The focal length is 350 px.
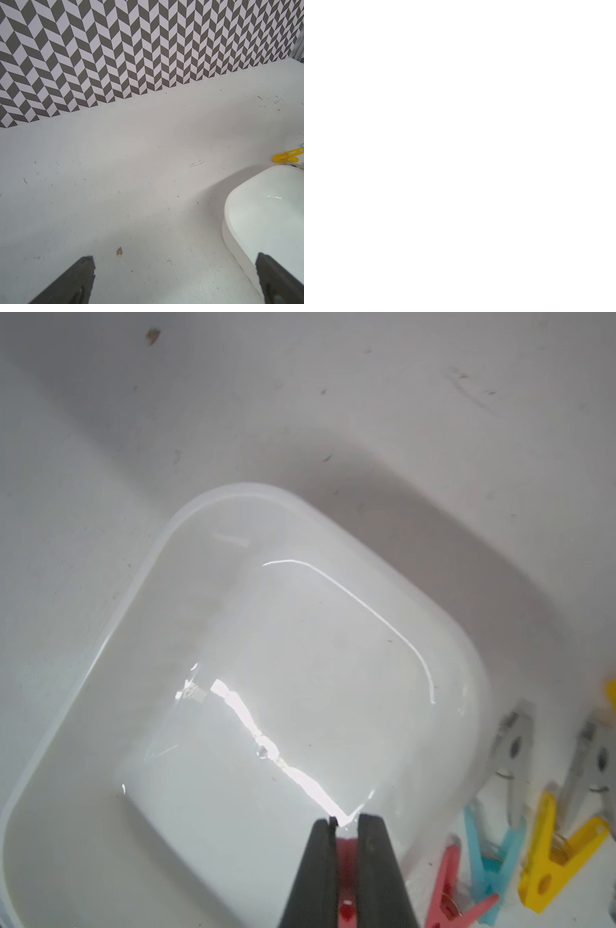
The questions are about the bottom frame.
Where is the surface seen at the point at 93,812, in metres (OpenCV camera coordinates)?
(-0.132, 0.110, 0.211)

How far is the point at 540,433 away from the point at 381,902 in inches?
8.49

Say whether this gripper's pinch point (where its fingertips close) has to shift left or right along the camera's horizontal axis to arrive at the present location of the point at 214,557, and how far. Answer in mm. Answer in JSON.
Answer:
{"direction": "left", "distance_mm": 57}

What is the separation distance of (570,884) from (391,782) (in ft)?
0.340

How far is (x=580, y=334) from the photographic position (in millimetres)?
179

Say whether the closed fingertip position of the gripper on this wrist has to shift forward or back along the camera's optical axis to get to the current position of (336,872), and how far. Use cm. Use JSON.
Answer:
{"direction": "back", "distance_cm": 2.3}

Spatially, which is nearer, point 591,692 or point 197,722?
point 591,692

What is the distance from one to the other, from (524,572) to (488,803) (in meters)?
0.120

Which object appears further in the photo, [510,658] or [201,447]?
[201,447]

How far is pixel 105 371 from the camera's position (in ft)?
0.772

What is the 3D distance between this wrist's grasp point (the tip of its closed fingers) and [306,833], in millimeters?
132

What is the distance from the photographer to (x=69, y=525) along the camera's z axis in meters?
0.242

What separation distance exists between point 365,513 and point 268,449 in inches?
2.76

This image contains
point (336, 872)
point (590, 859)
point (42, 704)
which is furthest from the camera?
point (42, 704)

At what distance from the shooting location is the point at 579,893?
0.583 ft

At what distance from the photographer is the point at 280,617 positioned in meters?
0.208

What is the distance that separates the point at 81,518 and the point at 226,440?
114 millimetres

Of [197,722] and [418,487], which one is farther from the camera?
[197,722]

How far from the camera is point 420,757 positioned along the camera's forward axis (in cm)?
18.9

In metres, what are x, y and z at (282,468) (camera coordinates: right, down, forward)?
(-0.015, -0.085, 0.210)

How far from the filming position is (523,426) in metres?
0.184

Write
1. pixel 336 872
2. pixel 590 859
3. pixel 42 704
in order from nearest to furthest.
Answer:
pixel 336 872, pixel 590 859, pixel 42 704

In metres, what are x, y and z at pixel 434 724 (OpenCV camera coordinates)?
(0.070, 0.054, 0.187)

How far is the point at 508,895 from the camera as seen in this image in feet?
0.608

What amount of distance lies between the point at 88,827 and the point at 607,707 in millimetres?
299

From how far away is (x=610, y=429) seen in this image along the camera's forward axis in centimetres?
17.6

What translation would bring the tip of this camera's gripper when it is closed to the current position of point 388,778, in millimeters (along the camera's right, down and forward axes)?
(40, 31, 100)
